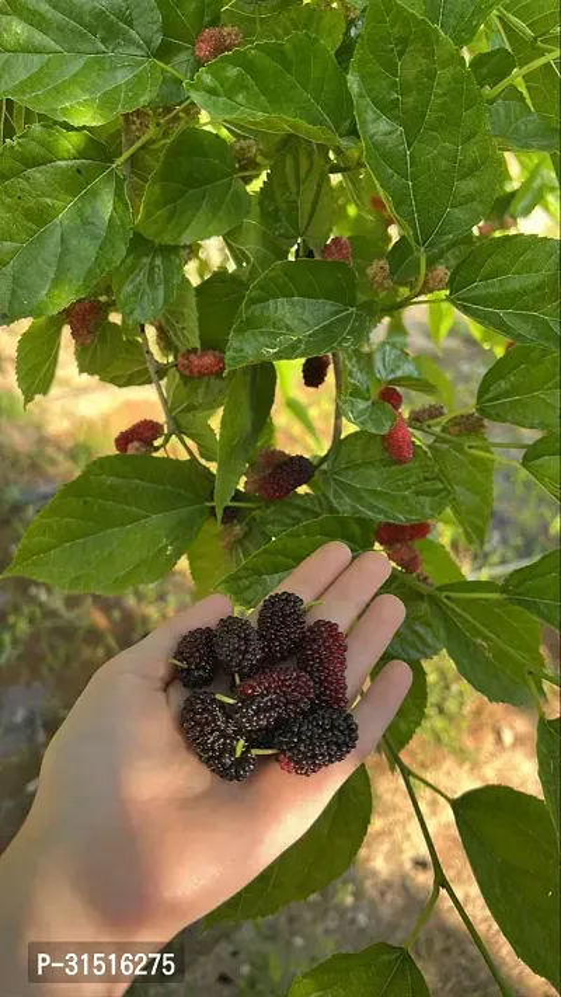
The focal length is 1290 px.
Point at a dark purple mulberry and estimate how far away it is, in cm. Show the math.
Pixel: (316, 741)
Edge pixels: (279, 759), (355, 721)
Apparent size = √((355 - 279)² + (759 - 721)²) = 85 px
True size ≈ 2.7 cm
Depth = focal length · true size / apparent size = 1290 · 2.7 / 85 = 41.0 cm
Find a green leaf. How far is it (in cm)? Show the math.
Pixel: (307, 857)
Edge pixels: (206, 926), (370, 798)
Apparent size = √((370 - 206)² + (926 - 798)²) = 208 px
True size ≈ 7.2 cm
Depth = focal length · true size / apparent size = 1290 · 7.2 / 208 = 44.7 cm
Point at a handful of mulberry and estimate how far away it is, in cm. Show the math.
Pixel: (267, 692)
Edge pixels: (177, 675), (347, 706)
Apparent size = √((347 - 177)² + (706 - 675)²) = 173 px
True size ≈ 5.7 cm
Depth = focal length · true size / apparent size = 1290 · 5.7 / 173 = 42.5 cm
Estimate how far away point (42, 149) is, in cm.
36.8
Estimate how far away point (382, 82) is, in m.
0.348
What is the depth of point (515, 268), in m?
0.378
